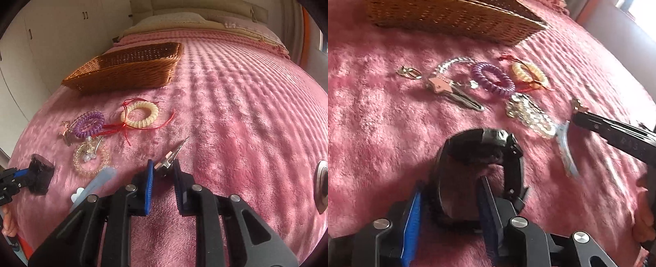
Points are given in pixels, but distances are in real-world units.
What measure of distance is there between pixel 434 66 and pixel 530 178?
0.471ft

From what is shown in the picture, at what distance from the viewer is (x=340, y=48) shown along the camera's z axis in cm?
15.7

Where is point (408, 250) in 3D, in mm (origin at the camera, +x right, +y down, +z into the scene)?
(-29, 44, 65)

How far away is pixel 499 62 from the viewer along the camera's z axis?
270mm

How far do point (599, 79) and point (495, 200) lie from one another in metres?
0.512

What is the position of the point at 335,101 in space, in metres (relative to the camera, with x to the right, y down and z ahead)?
(-0.117, -0.025, 0.124)

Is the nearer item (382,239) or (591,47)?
(382,239)

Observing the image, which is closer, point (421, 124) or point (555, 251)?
point (555, 251)

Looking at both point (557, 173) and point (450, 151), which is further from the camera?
point (557, 173)

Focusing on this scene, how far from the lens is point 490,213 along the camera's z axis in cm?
8.5

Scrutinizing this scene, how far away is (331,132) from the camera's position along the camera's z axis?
10.9 centimetres

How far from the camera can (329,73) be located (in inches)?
5.33

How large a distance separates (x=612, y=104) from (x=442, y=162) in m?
0.425

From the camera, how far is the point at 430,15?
21.5 cm

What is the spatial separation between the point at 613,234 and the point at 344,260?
231mm

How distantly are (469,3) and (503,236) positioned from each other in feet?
0.773

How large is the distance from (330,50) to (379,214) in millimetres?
172

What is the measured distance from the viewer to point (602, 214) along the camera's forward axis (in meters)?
0.185

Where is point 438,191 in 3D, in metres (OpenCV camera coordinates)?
(-0.027, 0.031, 0.104)

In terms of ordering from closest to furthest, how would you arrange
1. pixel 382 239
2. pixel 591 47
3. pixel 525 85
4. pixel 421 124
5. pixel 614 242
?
pixel 382 239
pixel 421 124
pixel 614 242
pixel 525 85
pixel 591 47

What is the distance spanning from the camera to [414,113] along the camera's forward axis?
0.153 metres

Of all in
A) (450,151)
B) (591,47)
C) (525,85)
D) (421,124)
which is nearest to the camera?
(450,151)

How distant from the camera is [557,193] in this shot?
6.78 inches
